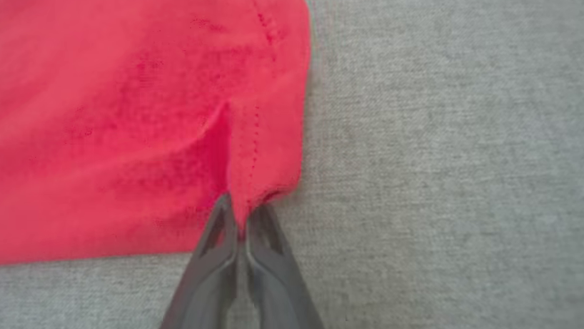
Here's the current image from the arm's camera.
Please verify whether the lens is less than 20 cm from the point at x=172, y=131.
yes

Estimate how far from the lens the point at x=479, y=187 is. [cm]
9.9 cm

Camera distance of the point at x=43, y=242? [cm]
10.4 cm

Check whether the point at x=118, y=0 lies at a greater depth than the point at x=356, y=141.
yes

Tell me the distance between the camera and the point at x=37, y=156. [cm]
11.5 cm

